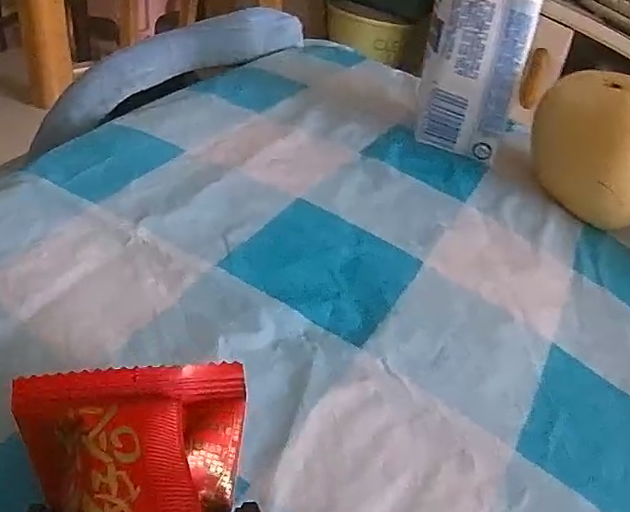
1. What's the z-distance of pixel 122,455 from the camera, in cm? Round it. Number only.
10
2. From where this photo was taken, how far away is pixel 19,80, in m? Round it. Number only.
1.35
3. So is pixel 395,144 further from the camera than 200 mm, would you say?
yes
